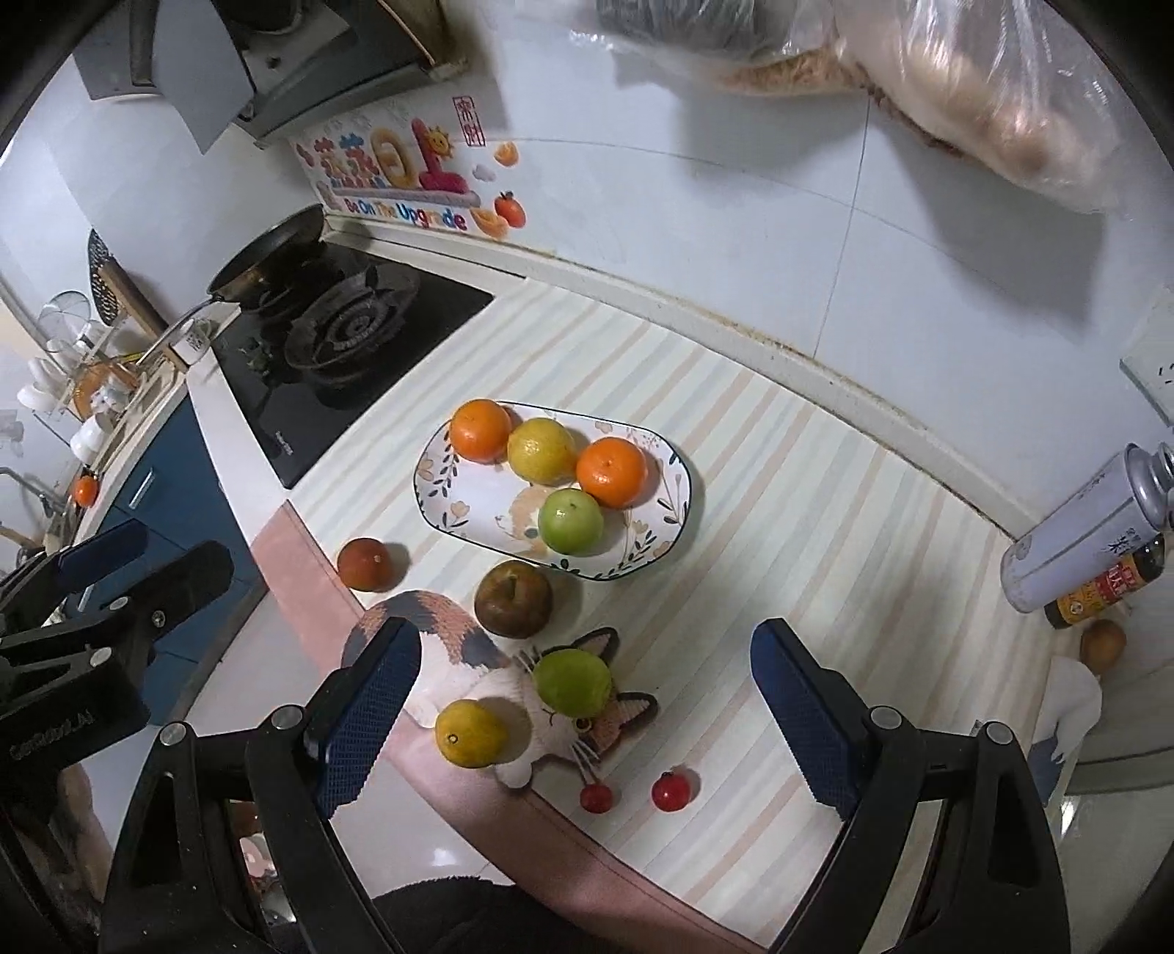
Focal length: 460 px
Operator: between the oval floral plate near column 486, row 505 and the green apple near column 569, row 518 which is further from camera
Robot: It's the oval floral plate.
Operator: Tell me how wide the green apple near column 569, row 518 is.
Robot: 5.3 centimetres, roughly.
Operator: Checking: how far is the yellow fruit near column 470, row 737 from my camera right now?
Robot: The depth is 30.1 centimetres.
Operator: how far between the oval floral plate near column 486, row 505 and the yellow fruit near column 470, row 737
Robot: Just about 22.5 centimetres.
